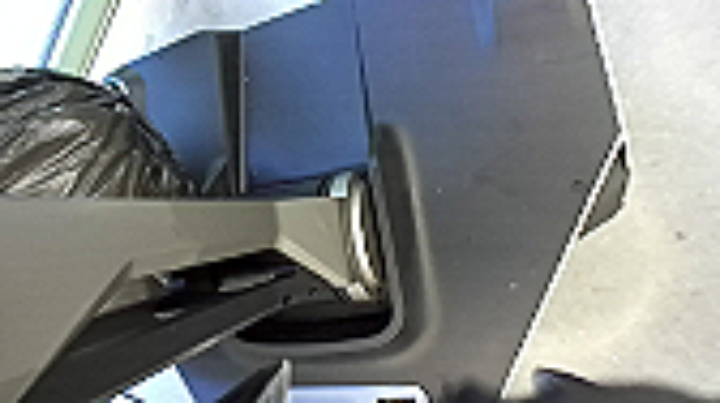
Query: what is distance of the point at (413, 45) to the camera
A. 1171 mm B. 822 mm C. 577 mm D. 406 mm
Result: D
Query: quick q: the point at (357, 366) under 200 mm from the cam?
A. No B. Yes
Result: A
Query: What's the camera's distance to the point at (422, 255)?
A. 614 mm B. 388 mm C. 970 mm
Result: B
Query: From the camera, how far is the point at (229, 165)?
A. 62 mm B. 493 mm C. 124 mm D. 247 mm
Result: B
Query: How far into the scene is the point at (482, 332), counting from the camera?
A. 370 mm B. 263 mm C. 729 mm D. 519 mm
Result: A
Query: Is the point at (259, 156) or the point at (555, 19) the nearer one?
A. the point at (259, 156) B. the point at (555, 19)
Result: B
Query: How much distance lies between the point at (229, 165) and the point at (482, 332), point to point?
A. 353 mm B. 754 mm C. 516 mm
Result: A
